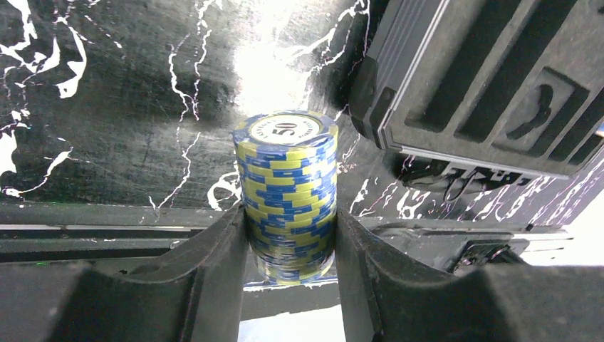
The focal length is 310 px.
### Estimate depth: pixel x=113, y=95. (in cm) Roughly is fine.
17 cm

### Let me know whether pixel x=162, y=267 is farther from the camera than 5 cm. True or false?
True

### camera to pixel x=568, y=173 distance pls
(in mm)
342 mm

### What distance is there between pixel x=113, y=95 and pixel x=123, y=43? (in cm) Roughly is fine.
3 cm

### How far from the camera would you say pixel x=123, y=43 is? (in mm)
157 mm

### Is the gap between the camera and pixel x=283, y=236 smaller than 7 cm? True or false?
False

